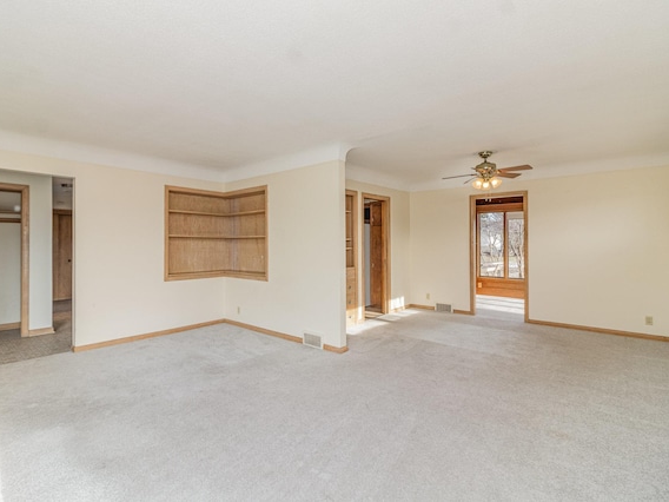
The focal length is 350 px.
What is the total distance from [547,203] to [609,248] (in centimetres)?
103

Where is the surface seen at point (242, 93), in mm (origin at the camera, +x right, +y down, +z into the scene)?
(-727, -1230, 2742)

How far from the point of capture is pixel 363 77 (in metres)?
2.52

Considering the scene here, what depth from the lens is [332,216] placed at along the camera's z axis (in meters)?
4.22

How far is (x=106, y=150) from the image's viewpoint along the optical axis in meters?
4.28

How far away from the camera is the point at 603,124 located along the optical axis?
362 centimetres

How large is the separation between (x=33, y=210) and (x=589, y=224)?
312 inches

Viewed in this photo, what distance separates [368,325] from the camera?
18.1 ft

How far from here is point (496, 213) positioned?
30.8ft

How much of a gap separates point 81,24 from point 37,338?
4.53 m

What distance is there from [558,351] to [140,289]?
5.30 m

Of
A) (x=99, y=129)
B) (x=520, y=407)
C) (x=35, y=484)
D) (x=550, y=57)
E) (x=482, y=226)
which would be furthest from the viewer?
(x=482, y=226)

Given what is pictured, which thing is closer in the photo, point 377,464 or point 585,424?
point 377,464

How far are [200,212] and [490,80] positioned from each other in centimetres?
435

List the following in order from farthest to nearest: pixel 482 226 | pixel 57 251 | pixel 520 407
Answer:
pixel 482 226 → pixel 57 251 → pixel 520 407

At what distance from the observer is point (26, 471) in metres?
1.93

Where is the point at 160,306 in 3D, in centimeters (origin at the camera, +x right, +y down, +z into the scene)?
(-245, 79, 489)

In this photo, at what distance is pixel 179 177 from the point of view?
510cm

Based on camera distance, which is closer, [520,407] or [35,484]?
[35,484]

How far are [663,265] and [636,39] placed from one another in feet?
13.1

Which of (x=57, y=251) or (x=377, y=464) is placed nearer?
(x=377, y=464)

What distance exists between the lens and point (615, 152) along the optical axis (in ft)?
15.5

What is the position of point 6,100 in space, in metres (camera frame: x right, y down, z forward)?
(-2.68, -1.23, 2.80)
